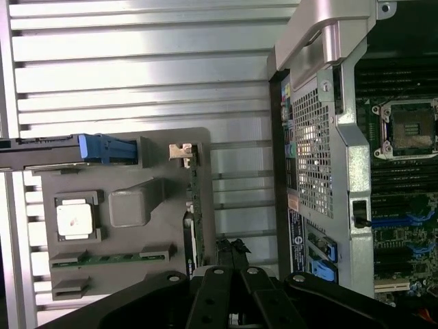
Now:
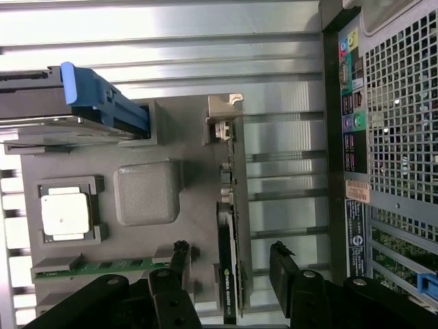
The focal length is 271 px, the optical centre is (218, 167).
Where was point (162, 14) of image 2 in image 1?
[150, 67]
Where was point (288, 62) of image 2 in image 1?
[246, 102]
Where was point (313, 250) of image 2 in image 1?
[267, 248]
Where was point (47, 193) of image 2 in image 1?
[61, 204]
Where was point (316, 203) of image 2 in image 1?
[268, 211]
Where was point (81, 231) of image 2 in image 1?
[86, 232]
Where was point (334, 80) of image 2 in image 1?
[277, 118]
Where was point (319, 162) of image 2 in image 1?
[270, 179]
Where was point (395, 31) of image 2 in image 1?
[305, 93]
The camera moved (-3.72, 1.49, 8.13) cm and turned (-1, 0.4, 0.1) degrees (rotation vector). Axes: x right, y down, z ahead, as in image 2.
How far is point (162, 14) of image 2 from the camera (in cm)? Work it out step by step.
Same point in image 1: (150, 67)
Lens distortion: small
Corrected for the turn = (150, 67) rotated by (1, -0.4, -0.1) degrees = (147, 62)
Parallax in y = 62 − 14 = 48 px
Pixels from centre = 62 − 167 = -105 px
Depth = (focal length × move down − pixels from centre × move ahead) / parallax = (271 × 1.49 − (-105) × 8.13) / 48 = (403.79 − (-853.65)) / 48 = 1257.44 / 48 = 26.2 cm
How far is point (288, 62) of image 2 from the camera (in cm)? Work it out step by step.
Same point in image 1: (246, 102)
Lens distortion: small
Corrected for the turn = (246, 102) rotated by (1, -0.4, -0.1) degrees = (244, 97)
Parallax in x = 244 − 288 = -44 px
Pixels from centre = 244 − 218 = 26 px
Depth = (focal length × move right − pixels from centre × move ahead) / parallax = (271 × (-3.72) − 26 × 8.13) / (-44) = (-1008.12 − 211.38) / (-44) = -1219.5 / (-44) = 27.7 cm
